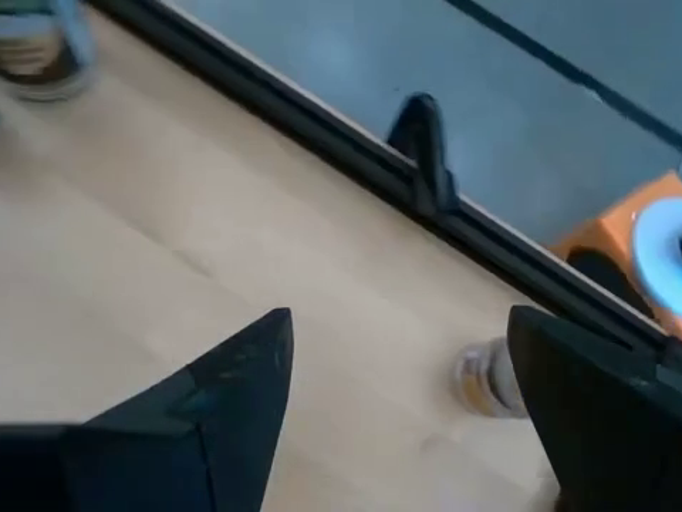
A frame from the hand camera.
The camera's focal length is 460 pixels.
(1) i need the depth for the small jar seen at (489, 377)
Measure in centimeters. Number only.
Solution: 23.5
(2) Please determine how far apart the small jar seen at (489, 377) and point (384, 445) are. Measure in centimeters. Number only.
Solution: 6.7
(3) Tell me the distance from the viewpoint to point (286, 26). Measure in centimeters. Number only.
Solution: 137.5
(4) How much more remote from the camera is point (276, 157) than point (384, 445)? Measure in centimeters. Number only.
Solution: 4.1
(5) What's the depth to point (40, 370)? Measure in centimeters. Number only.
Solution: 22.9
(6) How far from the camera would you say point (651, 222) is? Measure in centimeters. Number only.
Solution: 106.2
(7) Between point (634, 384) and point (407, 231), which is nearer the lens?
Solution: point (634, 384)
